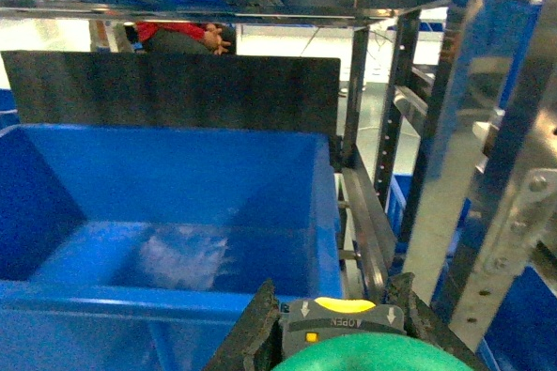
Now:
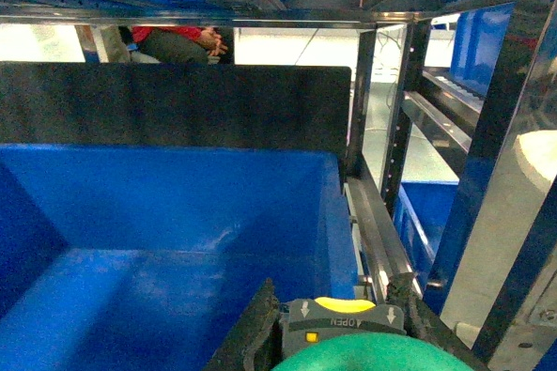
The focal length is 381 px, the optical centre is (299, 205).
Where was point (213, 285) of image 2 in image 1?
[216, 252]
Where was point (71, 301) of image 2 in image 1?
[90, 264]
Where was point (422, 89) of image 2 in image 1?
[411, 84]
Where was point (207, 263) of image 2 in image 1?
[211, 234]
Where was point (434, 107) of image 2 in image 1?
[422, 100]
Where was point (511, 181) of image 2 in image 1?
[453, 136]
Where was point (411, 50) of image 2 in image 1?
[402, 47]
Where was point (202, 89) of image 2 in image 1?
[209, 76]
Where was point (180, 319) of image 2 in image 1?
[187, 279]
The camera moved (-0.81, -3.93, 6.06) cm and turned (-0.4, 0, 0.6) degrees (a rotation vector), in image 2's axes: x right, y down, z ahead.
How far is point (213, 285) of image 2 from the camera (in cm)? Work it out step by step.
Match in image 1: (216, 252)
Lens distortion: small
With the camera's turn undone = (216, 252) rotated by (0.4, 0, -0.6) degrees = (217, 250)
Parallax in y = 250 - 285 = -35 px
Pixels from centre = 250 - 205 = 45 px
Depth = (focal length · move down - pixels from centre · move ahead) / parallax = (381 · (-3.93) - 45 · 6.06) / (-35) = (-1497.33 - 272.7) / (-35) = -1770.03 / (-35) = 50.6 cm
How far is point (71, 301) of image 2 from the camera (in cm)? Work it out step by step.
Match in image 1: (90, 264)
Lens distortion: small
With the camera's turn undone = (90, 264) rotated by (0.4, 0, -0.6) degrees = (91, 263)
Parallax in y = 263 - 301 = -38 px
Pixels from centre = 263 - 205 = 58 px
Depth = (focal length · move down - pixels from centre · move ahead) / parallax = (381 · (-3.93) - 58 · 6.06) / (-38) = (-1497.33 - 351.48) / (-38) = -1848.81 / (-38) = 48.7 cm
